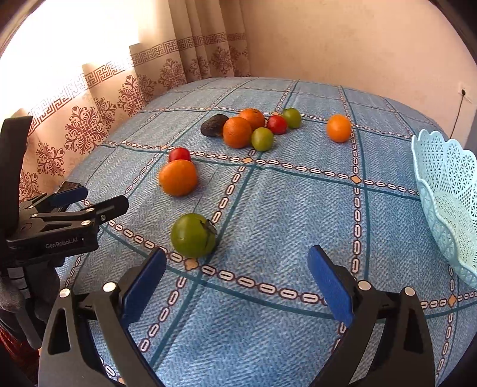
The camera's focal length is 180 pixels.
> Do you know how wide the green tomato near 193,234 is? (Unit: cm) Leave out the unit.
3.4
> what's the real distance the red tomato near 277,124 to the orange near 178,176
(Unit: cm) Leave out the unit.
14.6
